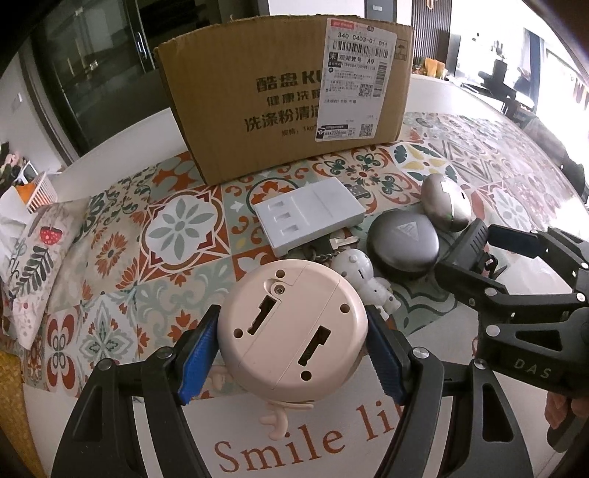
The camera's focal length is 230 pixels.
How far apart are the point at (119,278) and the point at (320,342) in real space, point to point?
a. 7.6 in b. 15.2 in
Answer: a
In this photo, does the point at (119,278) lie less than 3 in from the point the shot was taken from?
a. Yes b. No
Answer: b
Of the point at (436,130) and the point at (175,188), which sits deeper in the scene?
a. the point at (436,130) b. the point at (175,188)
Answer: a
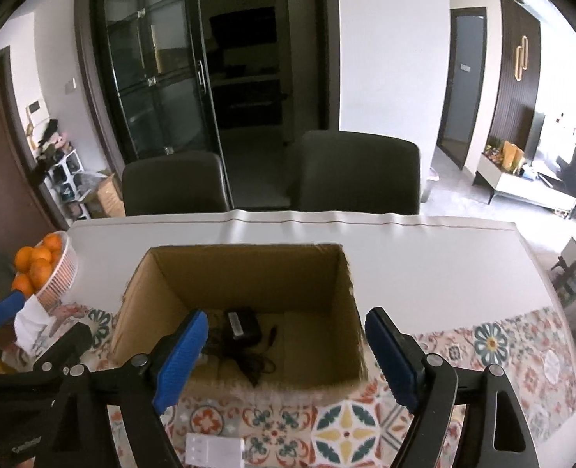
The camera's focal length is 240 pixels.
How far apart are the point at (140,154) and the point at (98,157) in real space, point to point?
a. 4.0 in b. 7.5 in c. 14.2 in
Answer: c
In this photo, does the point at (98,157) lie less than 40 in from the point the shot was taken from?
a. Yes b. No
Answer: b
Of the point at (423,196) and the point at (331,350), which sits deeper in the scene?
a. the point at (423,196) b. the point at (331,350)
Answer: a
